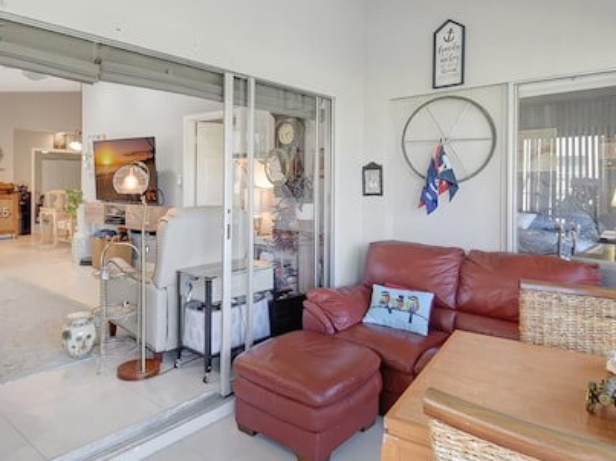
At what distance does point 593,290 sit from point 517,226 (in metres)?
1.60

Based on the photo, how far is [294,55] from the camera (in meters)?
3.17

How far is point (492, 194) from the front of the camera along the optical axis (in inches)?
134

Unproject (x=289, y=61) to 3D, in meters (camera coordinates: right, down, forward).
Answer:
(-0.13, -1.21, 3.13)

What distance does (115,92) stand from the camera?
22.2 feet

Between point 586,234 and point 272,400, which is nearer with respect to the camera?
point 272,400

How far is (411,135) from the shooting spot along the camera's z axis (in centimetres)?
375

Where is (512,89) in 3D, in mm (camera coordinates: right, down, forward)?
(1499, -1040, 3237)

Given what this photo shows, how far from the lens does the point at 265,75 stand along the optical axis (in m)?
2.95

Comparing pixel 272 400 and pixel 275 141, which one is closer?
pixel 272 400

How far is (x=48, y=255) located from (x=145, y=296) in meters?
5.01

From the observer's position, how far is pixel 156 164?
244 inches

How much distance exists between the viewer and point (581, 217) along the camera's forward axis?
3083 mm

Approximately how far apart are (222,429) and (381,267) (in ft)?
5.26

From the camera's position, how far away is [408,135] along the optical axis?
3.77m

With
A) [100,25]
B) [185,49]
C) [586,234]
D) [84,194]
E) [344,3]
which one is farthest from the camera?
[84,194]

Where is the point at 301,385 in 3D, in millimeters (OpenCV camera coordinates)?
(-31, 753, 2197)

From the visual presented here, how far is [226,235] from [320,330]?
0.86 meters

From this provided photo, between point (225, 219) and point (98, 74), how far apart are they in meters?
1.09

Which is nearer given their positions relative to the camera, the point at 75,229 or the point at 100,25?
the point at 100,25

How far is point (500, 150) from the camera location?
11.0 ft

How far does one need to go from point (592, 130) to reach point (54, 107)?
917 cm

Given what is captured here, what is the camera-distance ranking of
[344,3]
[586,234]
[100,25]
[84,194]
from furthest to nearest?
[84,194] → [344,3] → [586,234] → [100,25]
